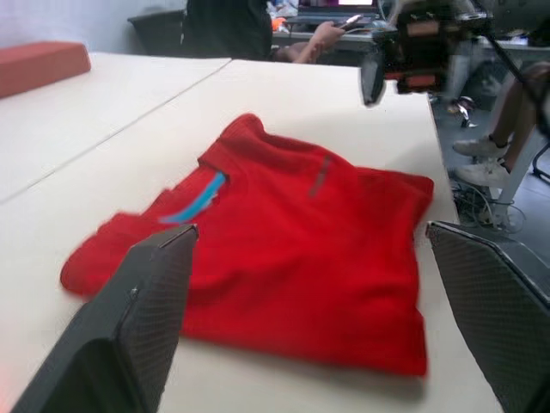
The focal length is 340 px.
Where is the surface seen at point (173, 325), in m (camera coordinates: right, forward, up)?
(-0.023, 0.076, -0.027)

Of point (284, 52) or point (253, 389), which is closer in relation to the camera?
point (253, 389)

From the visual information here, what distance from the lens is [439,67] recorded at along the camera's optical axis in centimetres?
26.5

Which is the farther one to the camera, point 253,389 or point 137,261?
point 253,389

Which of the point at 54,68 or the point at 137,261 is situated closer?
the point at 137,261

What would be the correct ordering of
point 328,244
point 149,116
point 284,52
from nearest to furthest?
1. point 328,244
2. point 149,116
3. point 284,52

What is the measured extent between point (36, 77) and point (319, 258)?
25.38 inches

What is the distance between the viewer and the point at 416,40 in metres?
0.258

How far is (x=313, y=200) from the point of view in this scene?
0.938 feet

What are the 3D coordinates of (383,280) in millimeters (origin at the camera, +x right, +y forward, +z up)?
(64, 197, -43)

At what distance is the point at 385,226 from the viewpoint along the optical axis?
251 millimetres

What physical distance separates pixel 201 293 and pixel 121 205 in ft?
0.481

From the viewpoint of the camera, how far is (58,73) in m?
0.625

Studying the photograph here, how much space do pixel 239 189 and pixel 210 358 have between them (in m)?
0.154

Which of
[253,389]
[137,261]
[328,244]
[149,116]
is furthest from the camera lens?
[149,116]

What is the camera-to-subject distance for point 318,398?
0.158 meters

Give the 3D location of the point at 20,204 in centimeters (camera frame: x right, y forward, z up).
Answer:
(-23.0, 30.4, 0.2)

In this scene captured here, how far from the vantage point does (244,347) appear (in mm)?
179

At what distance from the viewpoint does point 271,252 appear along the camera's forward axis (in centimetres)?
22.9

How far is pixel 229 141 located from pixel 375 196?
163 mm

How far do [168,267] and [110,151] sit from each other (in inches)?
14.37

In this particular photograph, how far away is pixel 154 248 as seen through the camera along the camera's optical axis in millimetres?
76

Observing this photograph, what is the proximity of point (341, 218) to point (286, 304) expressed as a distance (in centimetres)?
9.4
